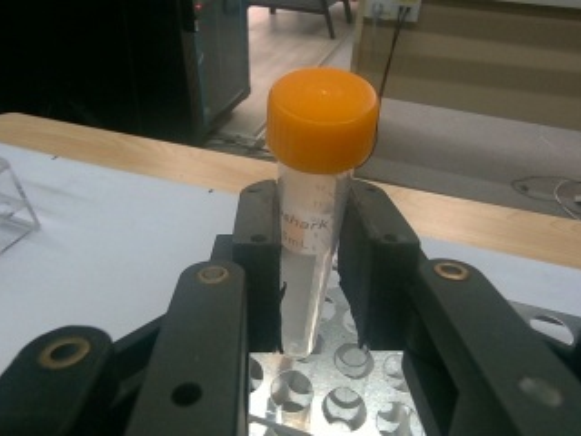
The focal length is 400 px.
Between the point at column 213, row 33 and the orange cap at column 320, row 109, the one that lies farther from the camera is the point at column 213, row 33.
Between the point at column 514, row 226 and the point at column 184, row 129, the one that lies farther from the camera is the point at column 184, row 129.
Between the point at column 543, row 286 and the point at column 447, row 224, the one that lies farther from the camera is the point at column 447, row 224.
